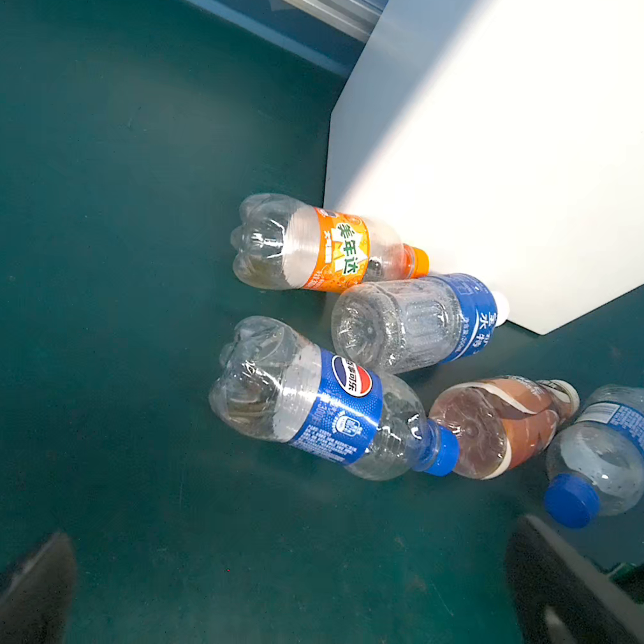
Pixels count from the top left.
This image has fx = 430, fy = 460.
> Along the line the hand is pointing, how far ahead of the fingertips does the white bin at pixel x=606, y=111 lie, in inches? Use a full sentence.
Along the tool axis, the white bin at pixel x=606, y=111 sits beyond the tool tip by 7.7 in.
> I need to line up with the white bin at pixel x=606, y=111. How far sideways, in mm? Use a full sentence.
Lining my fingers up with the white bin at pixel x=606, y=111 takes a sideways move of 186 mm right.
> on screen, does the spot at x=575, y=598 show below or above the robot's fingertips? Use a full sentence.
The spot at x=575, y=598 appears below the robot's fingertips in the shot.
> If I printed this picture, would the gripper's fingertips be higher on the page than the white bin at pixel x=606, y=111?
No.
